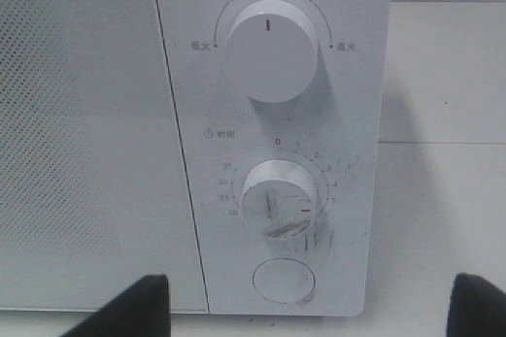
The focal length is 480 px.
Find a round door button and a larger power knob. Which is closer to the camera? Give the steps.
Round door button: at (284, 280), depth ~ 27.7 cm
Larger power knob: at (270, 58), depth ~ 18.9 cm
Depths: 18.9 < 27.7
Closer: larger power knob
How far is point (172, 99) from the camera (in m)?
0.219
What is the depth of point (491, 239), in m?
0.382
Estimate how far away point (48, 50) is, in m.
0.210
